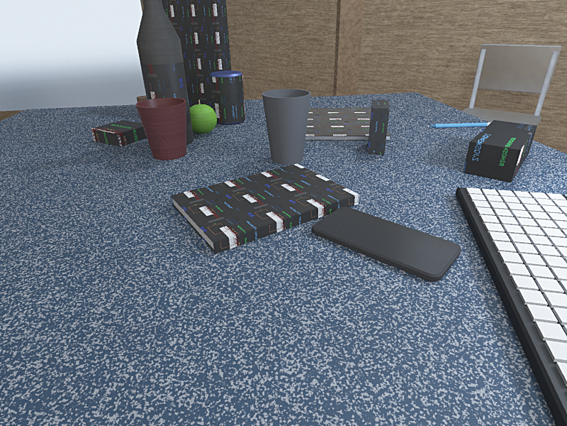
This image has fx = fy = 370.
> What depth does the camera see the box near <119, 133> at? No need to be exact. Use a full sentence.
The picture puts the box near <119, 133> at a depth of 719 millimeters.
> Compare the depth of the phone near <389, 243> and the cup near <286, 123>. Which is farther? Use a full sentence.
Out of the phone near <389, 243> and the cup near <286, 123>, the one further from the camera is the cup.
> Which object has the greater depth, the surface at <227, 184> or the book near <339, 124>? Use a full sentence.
Between the surface at <227, 184> and the book near <339, 124>, the more distant from the lens is the book near <339, 124>.
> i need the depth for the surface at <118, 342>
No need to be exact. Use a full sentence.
The z-distance from the camera to the surface at <118, 342> is 290 millimeters.
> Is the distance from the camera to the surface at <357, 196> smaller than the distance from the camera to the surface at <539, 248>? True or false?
false
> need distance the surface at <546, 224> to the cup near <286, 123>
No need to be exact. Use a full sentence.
distance from the surface at <546, 224> to the cup near <286, 123> is roughly 369 millimeters
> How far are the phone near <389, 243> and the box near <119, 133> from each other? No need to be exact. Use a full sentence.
The segment joining the phone near <389, 243> and the box near <119, 133> has a length of 570 millimeters.
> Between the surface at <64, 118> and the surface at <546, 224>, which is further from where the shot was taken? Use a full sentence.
Ranking the surface at <546, 224> and the surface at <64, 118> by depth, the farther comes out as the surface at <64, 118>.
